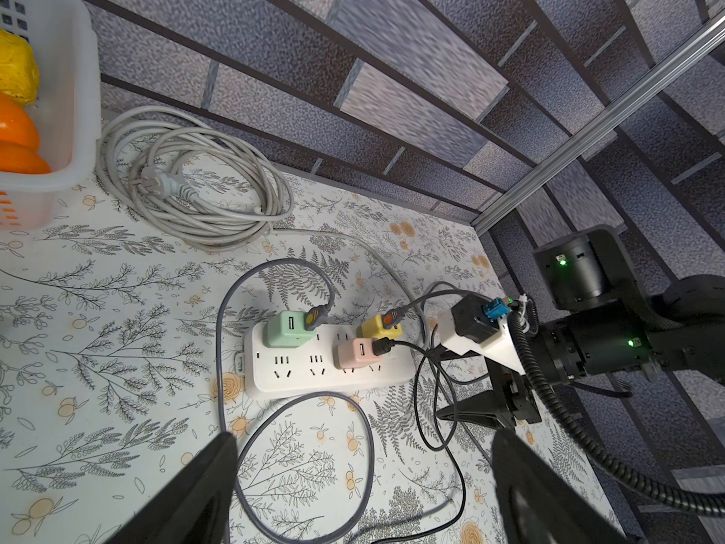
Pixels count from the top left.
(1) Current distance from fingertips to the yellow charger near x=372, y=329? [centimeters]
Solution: roughly 28.6 cm
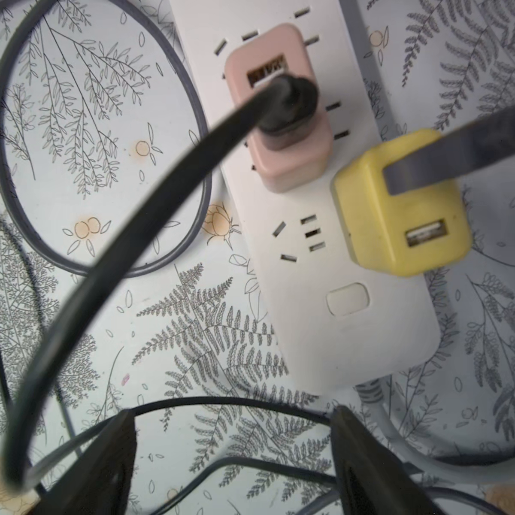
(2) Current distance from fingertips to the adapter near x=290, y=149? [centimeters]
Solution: roughly 8.5 cm
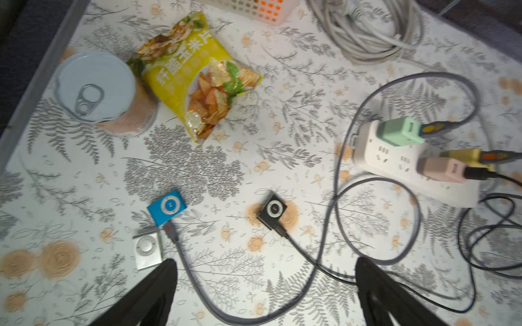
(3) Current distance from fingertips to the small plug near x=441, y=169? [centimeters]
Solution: roughly 31.2 cm
